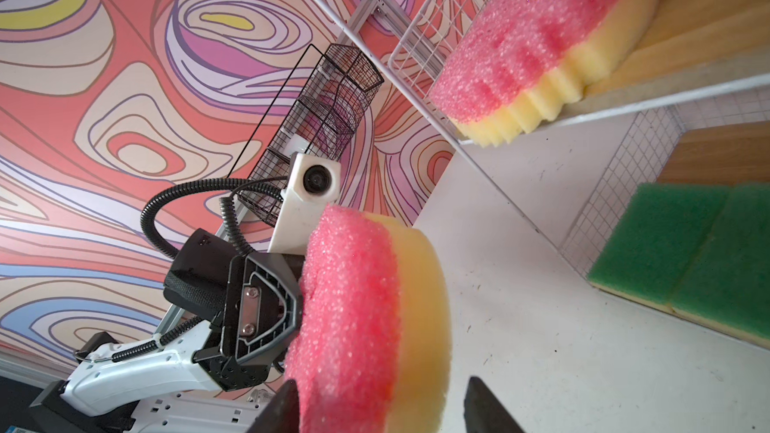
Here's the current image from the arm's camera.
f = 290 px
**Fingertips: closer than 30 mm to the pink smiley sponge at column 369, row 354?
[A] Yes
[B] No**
[A] Yes

